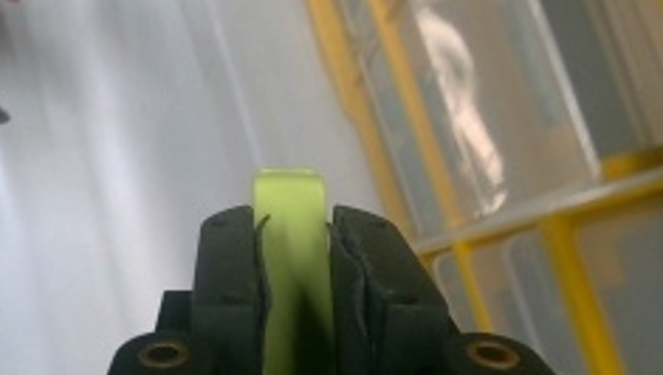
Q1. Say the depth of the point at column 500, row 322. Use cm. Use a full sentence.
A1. The distance from the camera to the point at column 500, row 322 is 30.0 cm.

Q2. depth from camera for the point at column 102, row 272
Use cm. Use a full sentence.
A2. The point at column 102, row 272 appears at a camera distance of 41.1 cm.

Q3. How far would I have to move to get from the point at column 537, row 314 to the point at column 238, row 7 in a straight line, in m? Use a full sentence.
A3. The point at column 537, row 314 and the point at column 238, row 7 sit about 0.305 m from each other.

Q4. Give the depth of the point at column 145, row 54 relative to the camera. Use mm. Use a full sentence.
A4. From the lens, the point at column 145, row 54 is about 439 mm away.

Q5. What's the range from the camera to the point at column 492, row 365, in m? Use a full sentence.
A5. The point at column 492, row 365 lies at roughly 0.071 m from the camera.

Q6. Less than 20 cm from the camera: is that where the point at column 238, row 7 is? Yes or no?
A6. No

